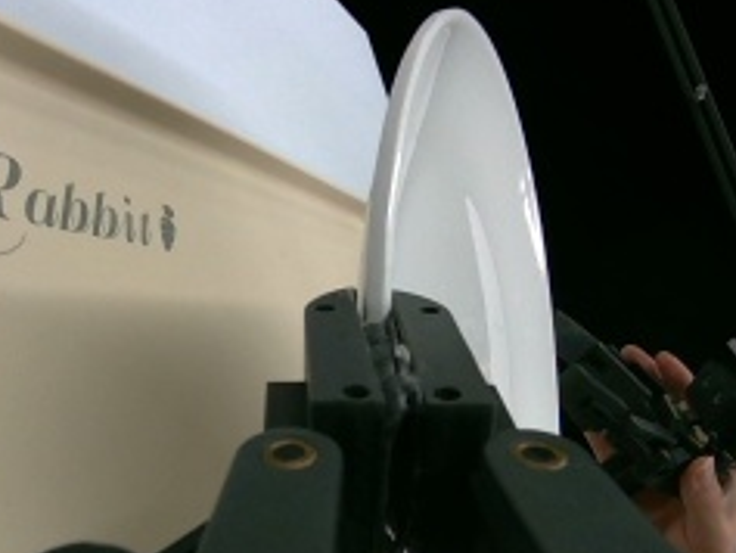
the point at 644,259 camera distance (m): 1.054
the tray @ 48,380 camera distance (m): 0.169
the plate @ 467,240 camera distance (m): 0.236
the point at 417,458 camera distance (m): 0.085
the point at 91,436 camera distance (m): 0.178
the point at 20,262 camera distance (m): 0.174
